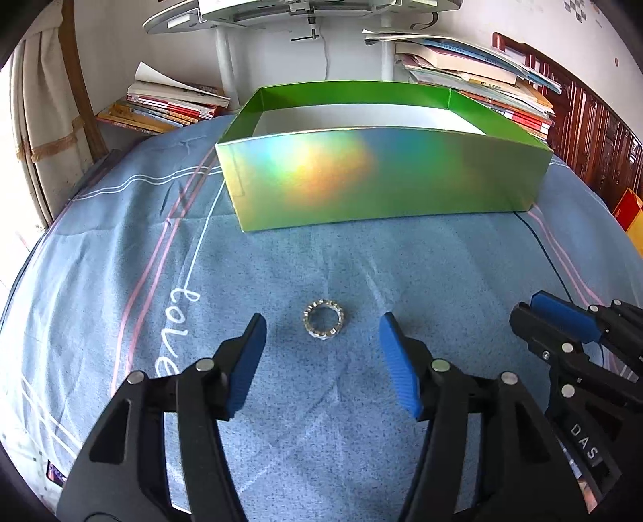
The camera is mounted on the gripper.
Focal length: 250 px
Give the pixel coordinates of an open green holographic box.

(382,177)

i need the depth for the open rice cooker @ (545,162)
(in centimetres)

Open rice cooker not visible

